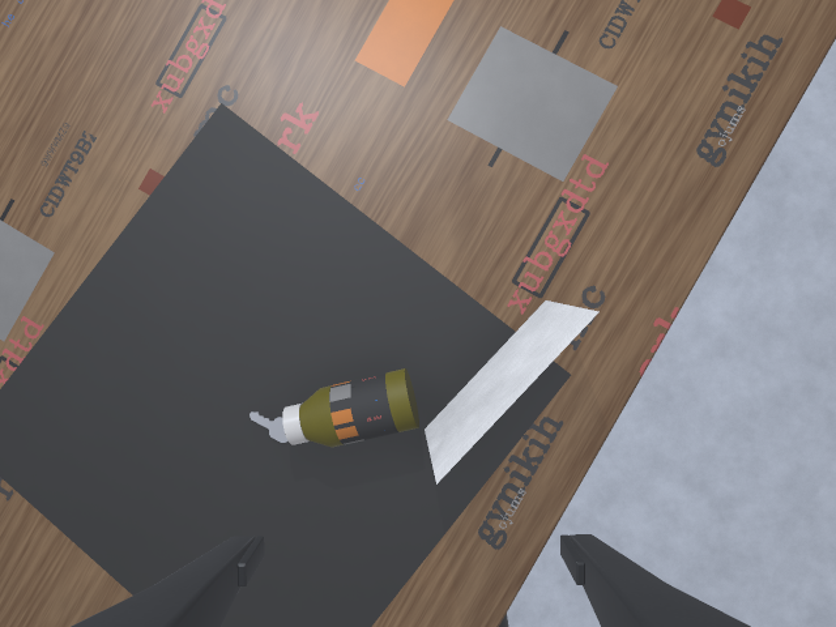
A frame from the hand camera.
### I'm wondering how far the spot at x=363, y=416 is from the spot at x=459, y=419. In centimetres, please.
7.0 centimetres

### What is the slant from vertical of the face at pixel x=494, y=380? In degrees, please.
10 deg

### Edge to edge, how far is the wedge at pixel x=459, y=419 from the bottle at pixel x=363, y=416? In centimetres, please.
0.9 centimetres

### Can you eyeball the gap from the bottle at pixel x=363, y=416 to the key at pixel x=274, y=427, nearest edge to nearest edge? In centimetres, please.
0.7 centimetres

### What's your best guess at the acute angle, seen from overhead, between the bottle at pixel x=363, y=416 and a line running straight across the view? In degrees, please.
13 deg

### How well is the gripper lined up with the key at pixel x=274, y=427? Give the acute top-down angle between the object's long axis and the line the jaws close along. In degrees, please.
27 deg

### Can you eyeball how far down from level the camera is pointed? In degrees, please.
85 deg

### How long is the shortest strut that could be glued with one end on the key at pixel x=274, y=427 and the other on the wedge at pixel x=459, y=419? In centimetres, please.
10.7 centimetres

